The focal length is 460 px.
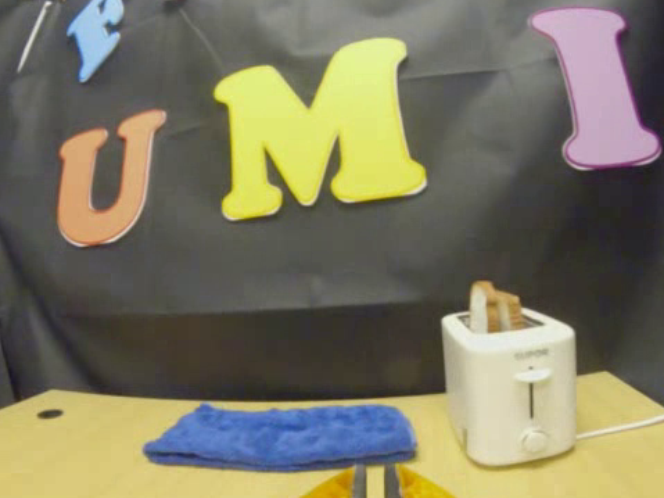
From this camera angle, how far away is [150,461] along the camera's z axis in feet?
1.611

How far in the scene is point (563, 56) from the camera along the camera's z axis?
1.811 ft

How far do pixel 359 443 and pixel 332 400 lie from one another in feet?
0.782

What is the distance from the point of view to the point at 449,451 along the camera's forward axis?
44.1 centimetres

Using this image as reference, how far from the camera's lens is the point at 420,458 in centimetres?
44.0

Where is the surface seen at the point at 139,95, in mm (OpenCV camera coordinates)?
(-438, -391, 881)

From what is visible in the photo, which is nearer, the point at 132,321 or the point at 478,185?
the point at 478,185

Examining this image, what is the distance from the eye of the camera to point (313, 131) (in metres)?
0.718

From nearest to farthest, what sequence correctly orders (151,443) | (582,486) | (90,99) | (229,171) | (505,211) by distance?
(582,486) → (151,443) → (505,211) → (229,171) → (90,99)

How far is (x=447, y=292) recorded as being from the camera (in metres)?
0.618

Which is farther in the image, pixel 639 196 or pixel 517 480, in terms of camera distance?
pixel 639 196

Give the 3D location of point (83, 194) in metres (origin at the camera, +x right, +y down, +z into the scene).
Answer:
(-0.554, -0.141, 0.876)

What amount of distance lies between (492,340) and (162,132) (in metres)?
0.759

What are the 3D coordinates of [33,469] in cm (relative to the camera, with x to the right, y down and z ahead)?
(-43.0, 33.2, 44.4)

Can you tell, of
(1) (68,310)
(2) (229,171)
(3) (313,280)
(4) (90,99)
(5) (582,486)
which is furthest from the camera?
(4) (90,99)

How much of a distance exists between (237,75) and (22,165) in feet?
2.195

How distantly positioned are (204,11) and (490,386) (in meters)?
1.003

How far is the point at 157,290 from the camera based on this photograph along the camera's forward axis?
30.66 inches

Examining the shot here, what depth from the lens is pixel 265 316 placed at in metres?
0.703

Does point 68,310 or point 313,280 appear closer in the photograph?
point 313,280

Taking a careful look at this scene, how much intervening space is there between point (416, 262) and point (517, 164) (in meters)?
0.219

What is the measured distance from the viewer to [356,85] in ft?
2.296

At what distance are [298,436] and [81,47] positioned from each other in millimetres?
1249
